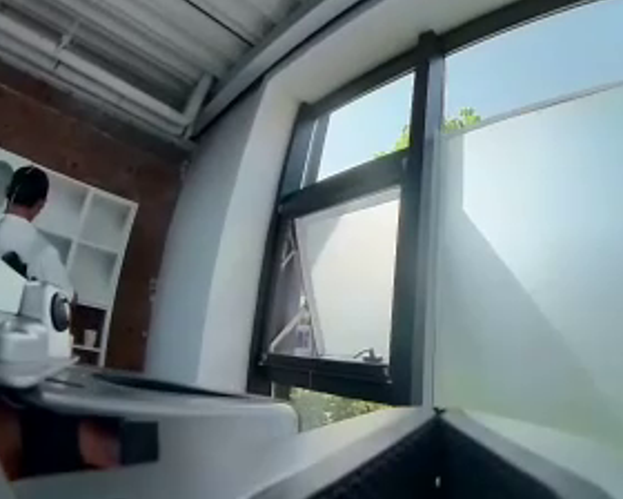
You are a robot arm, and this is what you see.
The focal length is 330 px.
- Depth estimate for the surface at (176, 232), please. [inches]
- 96.4 in
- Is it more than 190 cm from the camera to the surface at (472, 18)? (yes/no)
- no
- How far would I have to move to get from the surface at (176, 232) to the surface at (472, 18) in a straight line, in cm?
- 221.3 cm
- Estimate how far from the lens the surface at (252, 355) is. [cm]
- 168.4 cm
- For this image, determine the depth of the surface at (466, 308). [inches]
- 37.0 in
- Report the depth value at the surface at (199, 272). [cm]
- 181.0 cm
